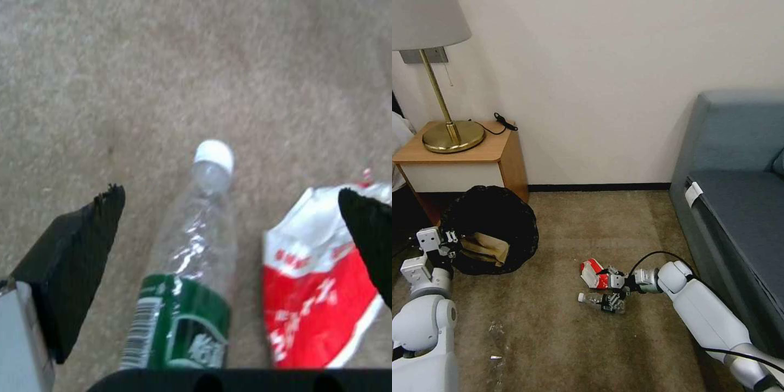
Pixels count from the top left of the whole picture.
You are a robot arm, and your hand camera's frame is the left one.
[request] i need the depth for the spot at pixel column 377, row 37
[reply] Around 14.9 inches
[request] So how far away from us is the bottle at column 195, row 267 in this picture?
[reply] Around 6.3 inches
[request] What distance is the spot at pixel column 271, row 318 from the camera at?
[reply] Around 7.2 inches
